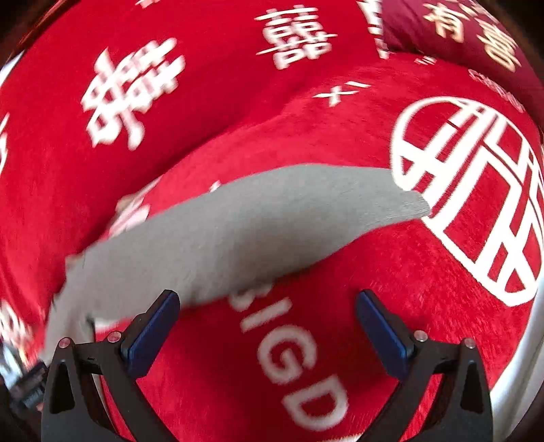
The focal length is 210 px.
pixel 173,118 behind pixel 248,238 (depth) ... 11 centimeters
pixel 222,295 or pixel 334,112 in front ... Pixel 222,295
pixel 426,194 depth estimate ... 15 centimeters
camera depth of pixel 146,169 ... 30 centimeters
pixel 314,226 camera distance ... 16 centimeters
